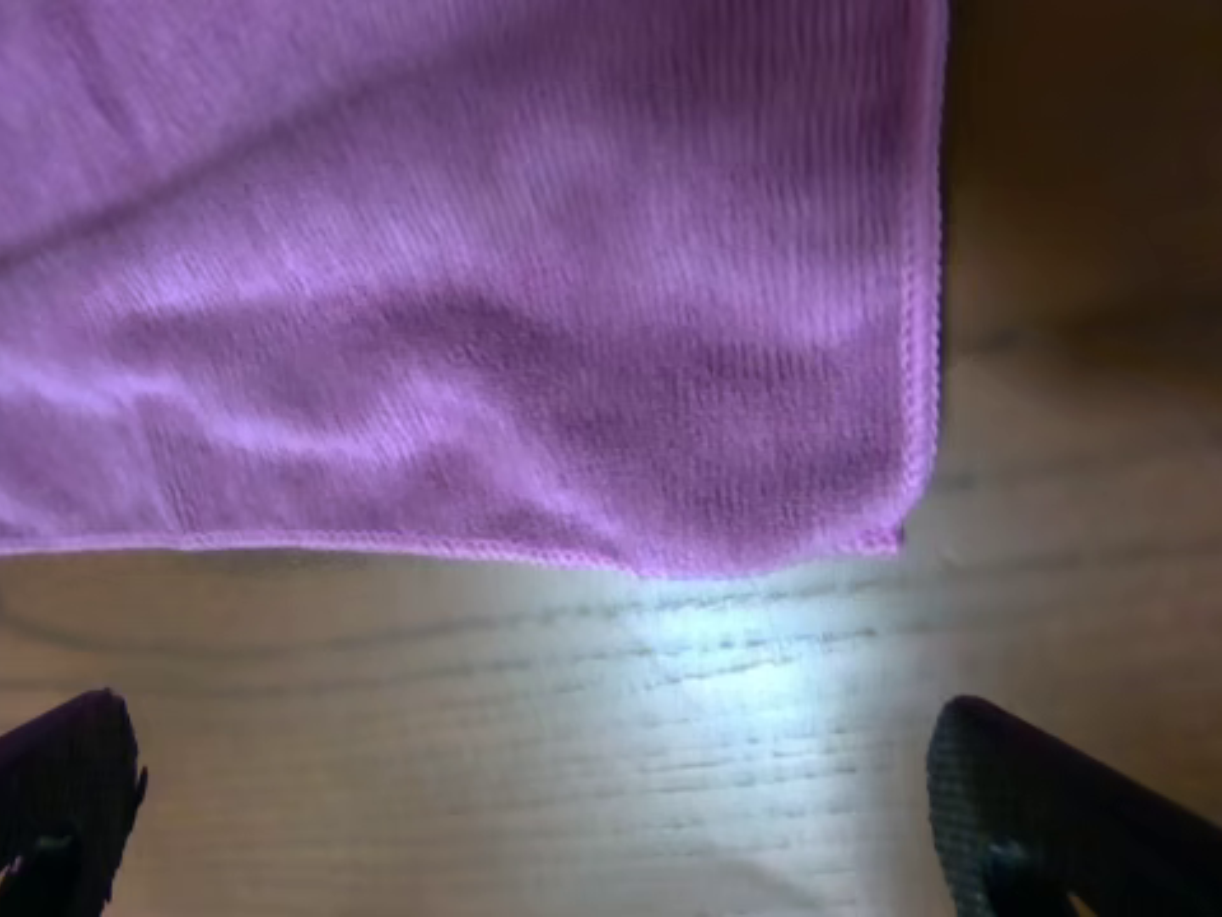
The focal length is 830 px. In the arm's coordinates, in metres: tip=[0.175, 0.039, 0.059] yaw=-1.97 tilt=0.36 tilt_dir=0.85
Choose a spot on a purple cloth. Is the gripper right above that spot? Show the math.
Purple cloth: pixel (380, 276)
Where the gripper would land: (648, 532)
Gap right in the picture: about -0.056 m
Gap up in the picture: about 0.046 m
Picture right, in the arm's axes = (cos(yaw), sin(yaw)) = (cos(-1.97), sin(-1.97)) = (-0.389, -0.921)
Picture up, in the arm's axes = (-sin(yaw), cos(yaw)) = (0.921, -0.389)
Move = gap right * picture right + gap up * picture up = -0.056 * (-0.389, -0.921) + 0.046 * (0.921, -0.389) = (0.064, 0.034) m
Goal = tip + move = (0.175, 0.039) + (0.064, 0.034) = (0.239, 0.073) m
Distance to move = sqrt(0.064^2 + 0.034^2) = 0.072 m
Lined up (within 0.02 m)? 0.072 >= 0.02, so no
